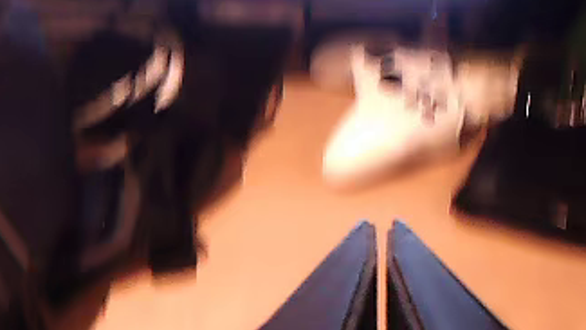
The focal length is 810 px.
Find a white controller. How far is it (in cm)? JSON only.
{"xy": [417, 101], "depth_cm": 56.7}
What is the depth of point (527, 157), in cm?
53.8
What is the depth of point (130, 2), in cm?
74.2
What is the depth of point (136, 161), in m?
0.552
